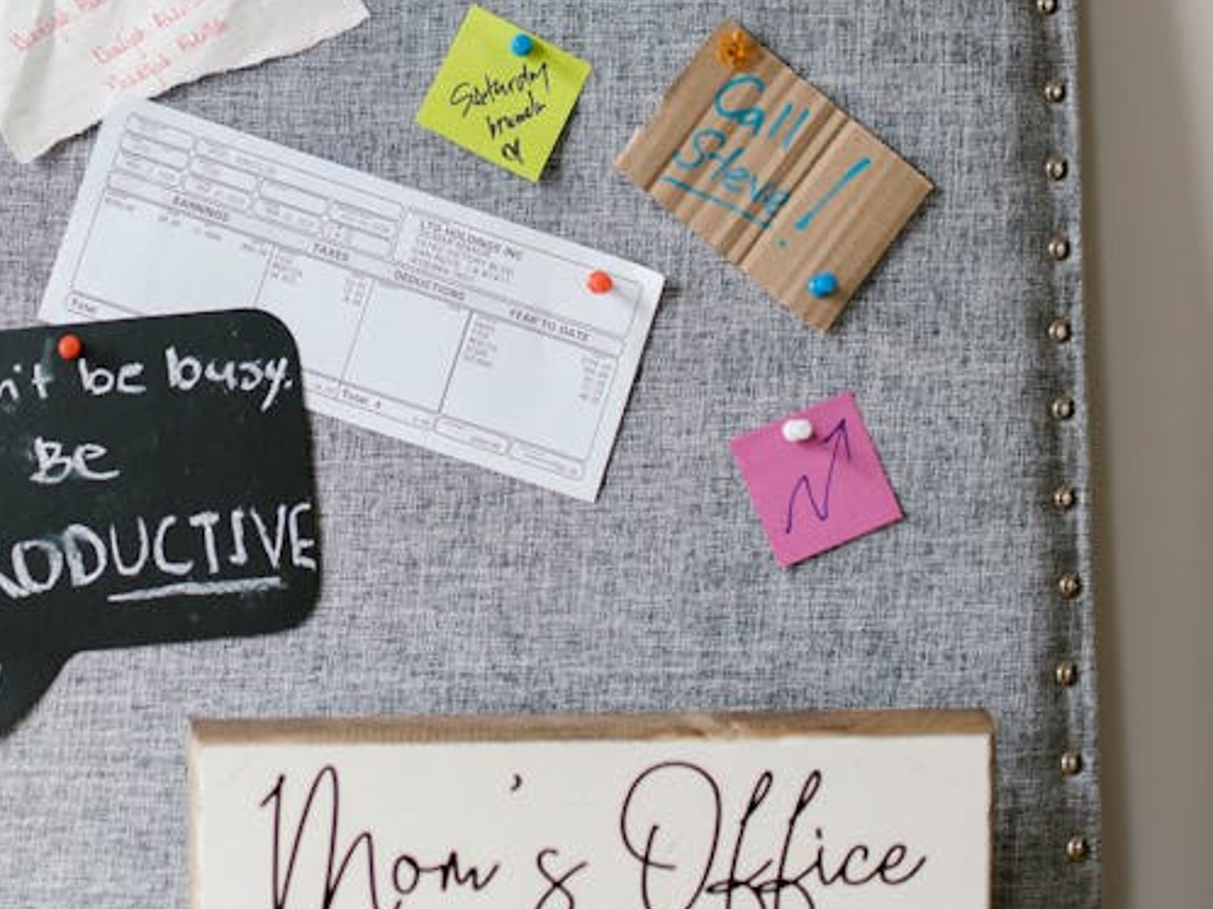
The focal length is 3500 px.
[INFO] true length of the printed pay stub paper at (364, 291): 0.21 m
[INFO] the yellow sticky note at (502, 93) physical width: 0.05 m
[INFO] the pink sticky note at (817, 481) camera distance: 1.28 m
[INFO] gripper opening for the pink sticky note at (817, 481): 0.05 m
